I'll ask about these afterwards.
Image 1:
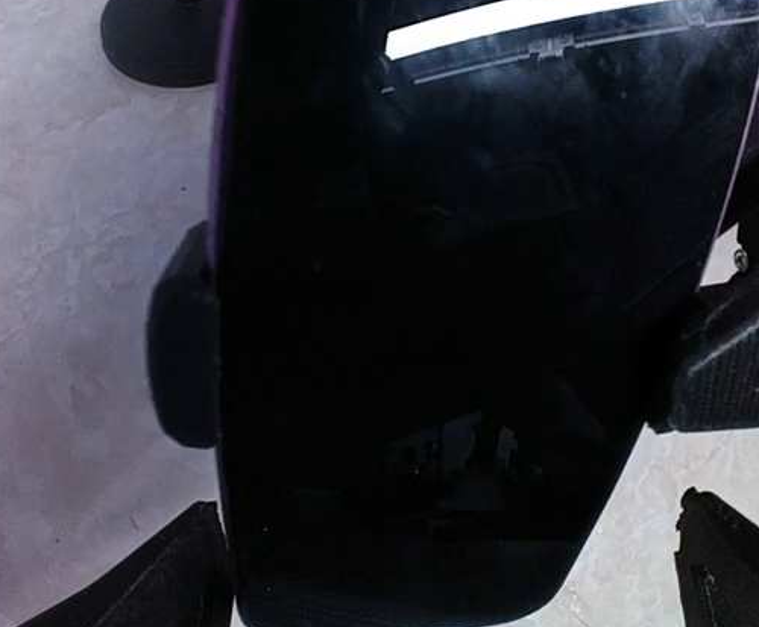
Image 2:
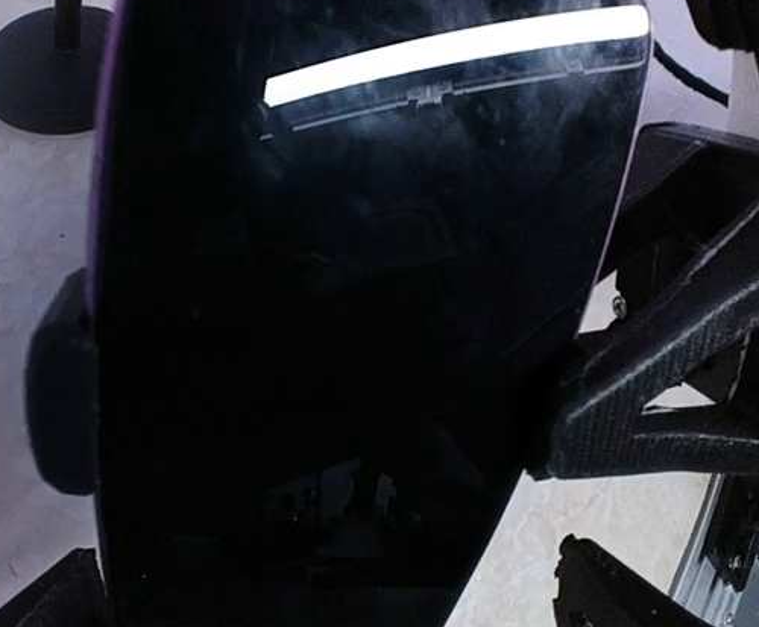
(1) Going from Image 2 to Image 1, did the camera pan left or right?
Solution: left
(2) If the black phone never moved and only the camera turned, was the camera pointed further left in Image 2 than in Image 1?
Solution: no
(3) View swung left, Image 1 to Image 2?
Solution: no
